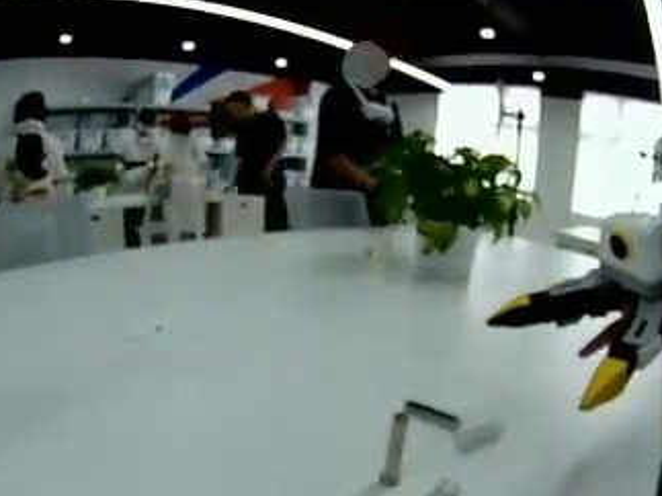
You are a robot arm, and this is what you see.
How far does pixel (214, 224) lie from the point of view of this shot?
Maybe 118.9 inches.

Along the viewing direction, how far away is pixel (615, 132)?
Its depth is about 160.1 inches.

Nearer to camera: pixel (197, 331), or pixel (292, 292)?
The closer one is pixel (197, 331).

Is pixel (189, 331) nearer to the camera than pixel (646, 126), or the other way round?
Looks like pixel (189, 331).

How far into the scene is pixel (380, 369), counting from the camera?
That's 18.8 inches.

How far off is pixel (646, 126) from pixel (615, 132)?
Close to 15.6 inches.

